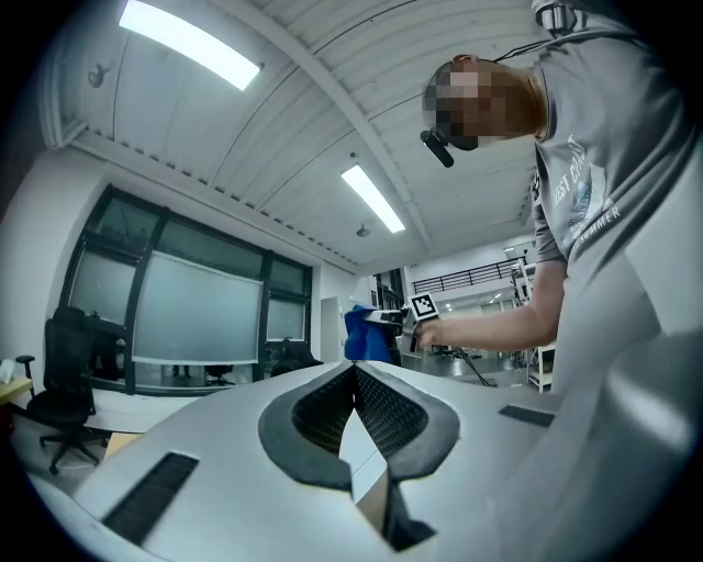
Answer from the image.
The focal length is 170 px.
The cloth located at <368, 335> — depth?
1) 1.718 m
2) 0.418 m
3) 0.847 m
2
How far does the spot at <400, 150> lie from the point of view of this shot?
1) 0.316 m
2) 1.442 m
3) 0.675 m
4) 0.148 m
2
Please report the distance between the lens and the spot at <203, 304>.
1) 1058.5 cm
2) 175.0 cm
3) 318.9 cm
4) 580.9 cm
2
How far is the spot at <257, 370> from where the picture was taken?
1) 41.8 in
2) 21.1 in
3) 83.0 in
3
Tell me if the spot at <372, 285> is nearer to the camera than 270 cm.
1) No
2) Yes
1
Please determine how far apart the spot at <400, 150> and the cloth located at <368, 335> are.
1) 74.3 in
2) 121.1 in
1
